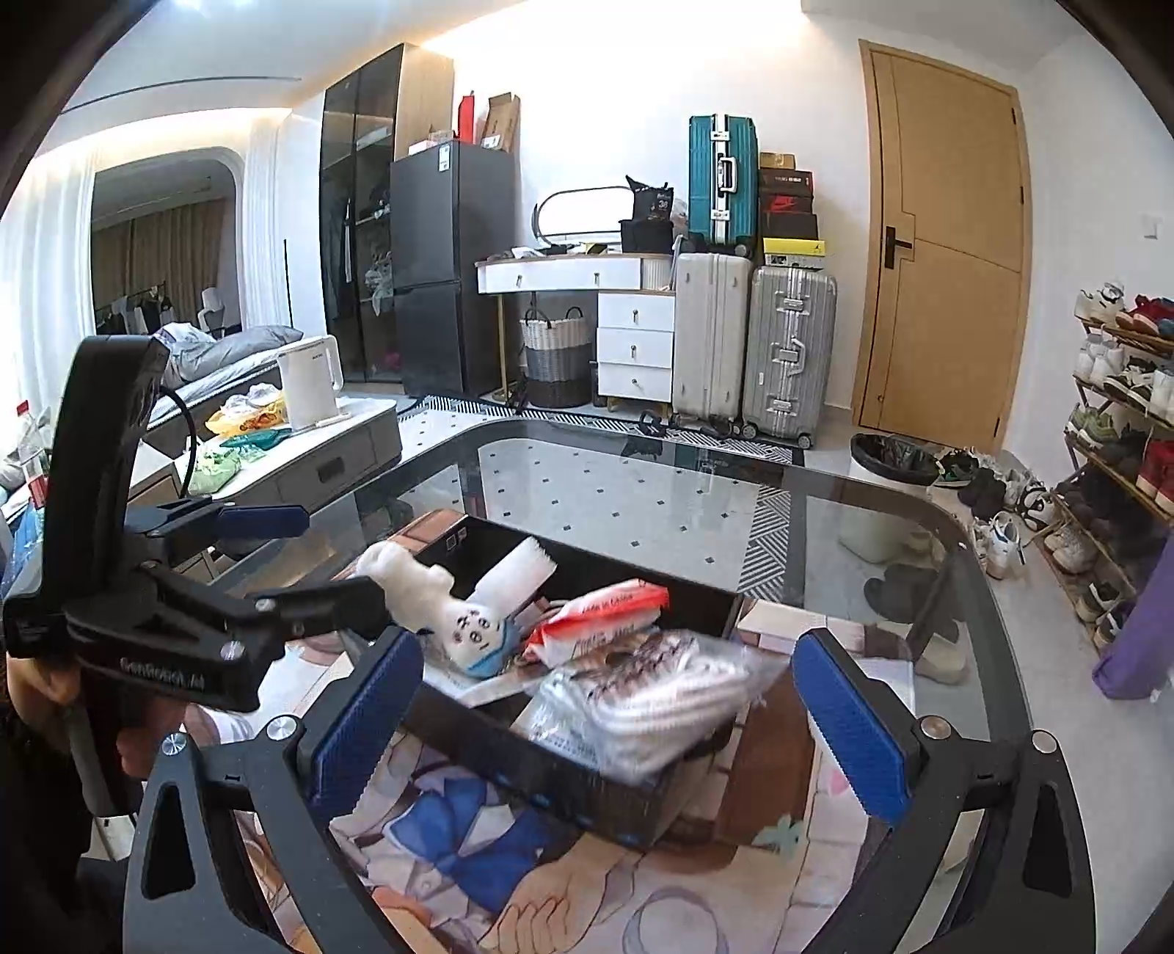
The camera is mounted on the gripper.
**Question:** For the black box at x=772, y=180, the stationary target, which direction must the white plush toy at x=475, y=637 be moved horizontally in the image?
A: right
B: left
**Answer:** A

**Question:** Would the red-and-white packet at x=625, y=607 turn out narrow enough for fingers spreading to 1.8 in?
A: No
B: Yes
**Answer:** B

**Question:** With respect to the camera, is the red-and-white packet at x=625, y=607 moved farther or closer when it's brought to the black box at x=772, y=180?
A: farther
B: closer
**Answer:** A

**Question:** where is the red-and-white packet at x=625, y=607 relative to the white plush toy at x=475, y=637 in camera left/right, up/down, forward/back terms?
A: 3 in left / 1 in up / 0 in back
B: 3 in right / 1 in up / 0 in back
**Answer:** B

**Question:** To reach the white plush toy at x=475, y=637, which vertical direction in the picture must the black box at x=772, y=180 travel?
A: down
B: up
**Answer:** A

